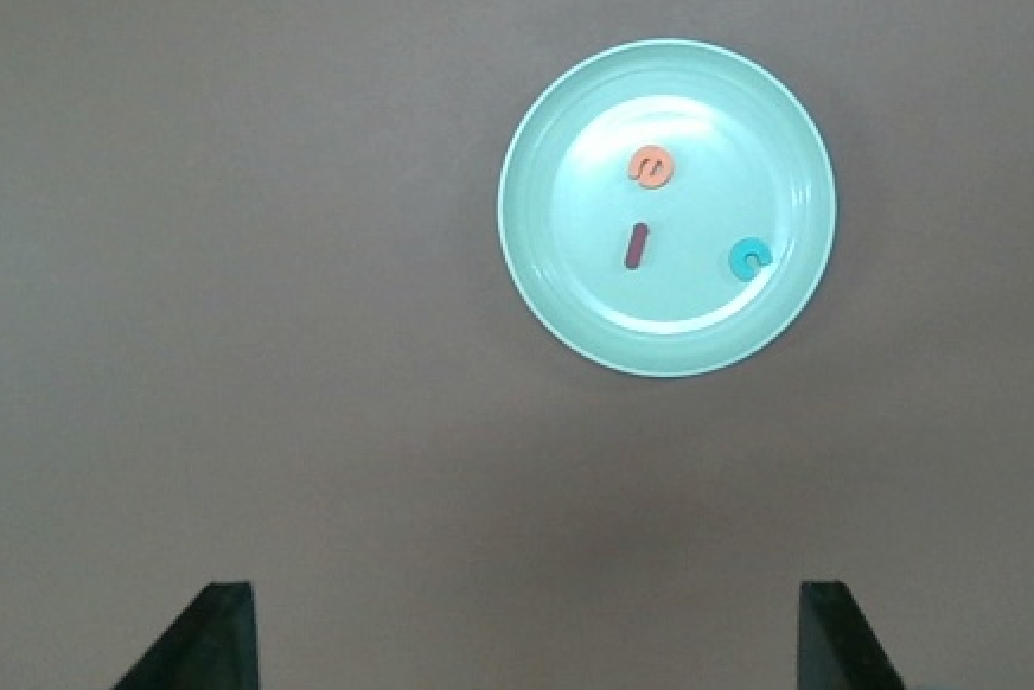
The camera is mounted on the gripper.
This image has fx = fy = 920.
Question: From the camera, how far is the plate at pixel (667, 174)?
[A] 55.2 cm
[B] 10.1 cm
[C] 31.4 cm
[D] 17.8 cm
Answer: A

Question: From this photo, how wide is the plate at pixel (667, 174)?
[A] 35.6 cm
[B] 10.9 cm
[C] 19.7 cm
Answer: C

